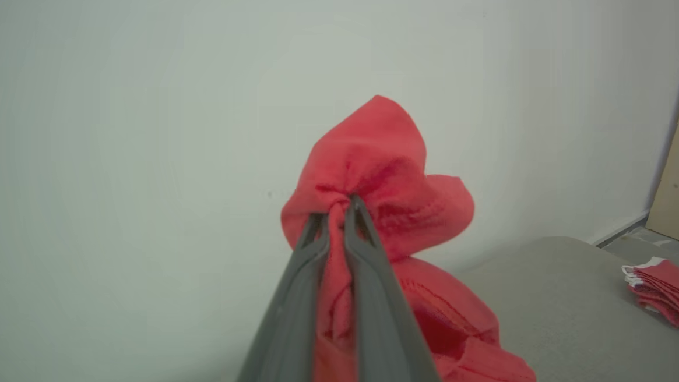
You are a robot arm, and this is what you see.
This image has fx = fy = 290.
When the spot at (73, 39) and the spot at (43, 358) are compared by camera distance, the farther is the spot at (43, 358).
Between the spot at (538, 243) and the spot at (207, 158), the greater distance from the camera belongs to the spot at (538, 243).
The estimated distance from the spot at (642, 126) to the spot at (538, 243) is 28.1 inches.
The distance between the camera and the spot at (111, 315) comes out to 18.6 inches.
Given the spot at (546, 52) and the spot at (642, 126), the farther one from the lens is the spot at (642, 126).
The distance separating the spot at (111, 315) and the spot at (43, 358) is roughly 5.3 inches.
